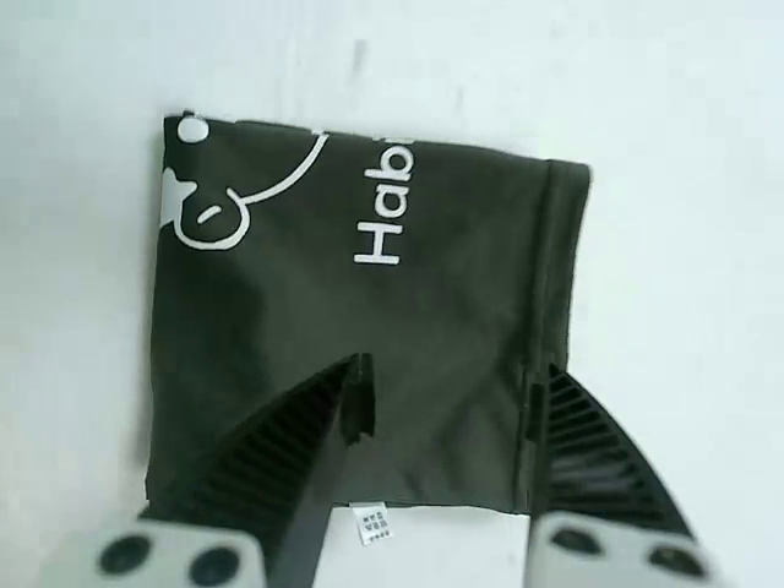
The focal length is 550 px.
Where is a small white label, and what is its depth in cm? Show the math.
Position in the image: (371, 517)
Endpoints: (358, 525), (387, 516)
Size in pixels = sqrt((387 - 358)^2 + (525 - 516)^2) = 30 px
Actual size ≈ 1.2 cm
Depth = focal length * actual size / size in pixels = 550 * 1.2 / 30 = 22.0 cm
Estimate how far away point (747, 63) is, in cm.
30.1
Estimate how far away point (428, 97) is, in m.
0.252
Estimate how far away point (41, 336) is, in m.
0.212
